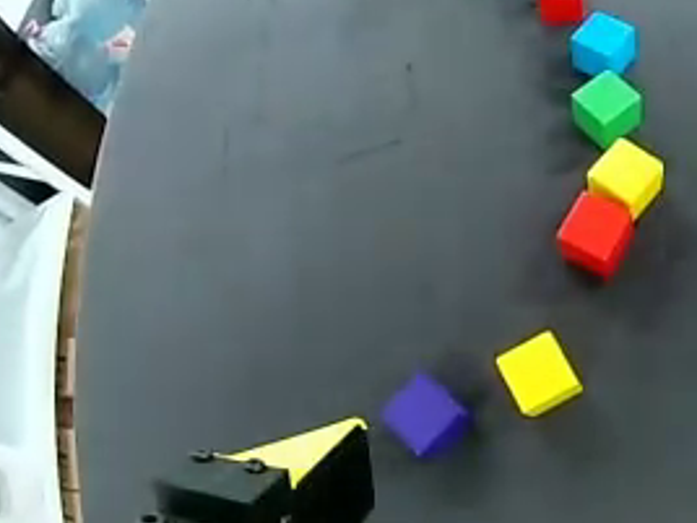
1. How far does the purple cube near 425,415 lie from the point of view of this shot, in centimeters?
roughly 26.6 centimeters
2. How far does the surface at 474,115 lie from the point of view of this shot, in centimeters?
roughly 34.7 centimeters
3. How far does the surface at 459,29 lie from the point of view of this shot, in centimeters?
roughly 38.2 centimeters
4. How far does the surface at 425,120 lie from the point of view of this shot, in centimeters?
roughly 36.3 centimeters
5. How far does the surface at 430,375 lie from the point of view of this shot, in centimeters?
roughly 30.1 centimeters
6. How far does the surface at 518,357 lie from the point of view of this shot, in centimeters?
roughly 25.4 centimeters
